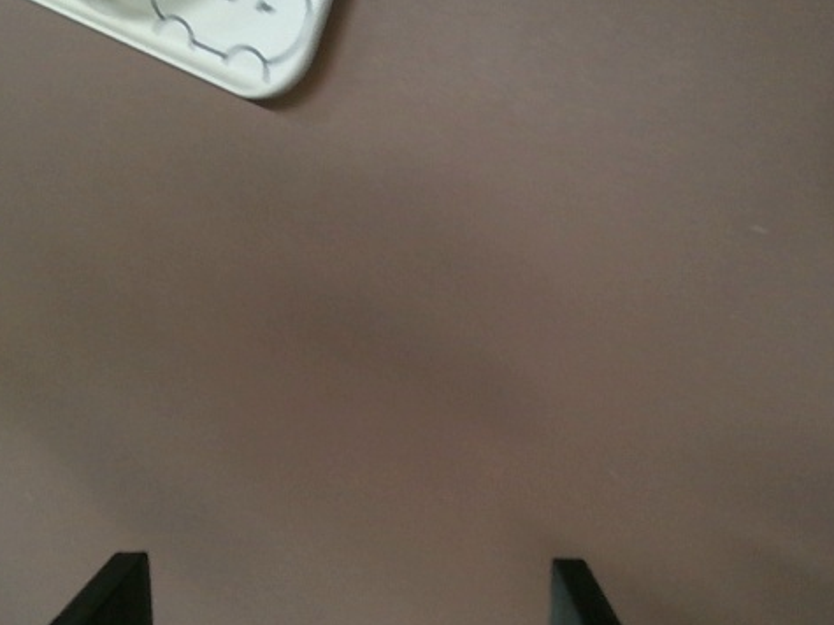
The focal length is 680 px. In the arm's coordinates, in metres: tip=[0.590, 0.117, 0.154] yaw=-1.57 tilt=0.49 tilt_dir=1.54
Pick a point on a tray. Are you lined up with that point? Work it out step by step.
Tray: at (227, 2)
Where the gripper would land: (539, 426)
Error right in the picture ≈ -0.167 m
Error up in the picture ≈ 0.210 m
Picture right, in the arm's axes = (cos(yaw), sin(yaw)) = (cos(-1.57), sin(-1.57)) = (0.001, -1.000)
Picture up, in the arm's axes = (-sin(yaw), cos(yaw)) = (1.000, 0.001)
Move = error right · picture right + error up · picture up = -0.167 · (0.001, -1.000) + 0.210 · (1.000, 0.001) = (0.210, 0.167) m
New position = tip + move = (0.590, 0.117) + (0.210, 0.167) = (0.800, 0.284) m
Distance to move = √(0.210² + 0.167²) = 0.268 m
Lined up (within 0.02 m)? 0.268 ≥ 0.02, so no
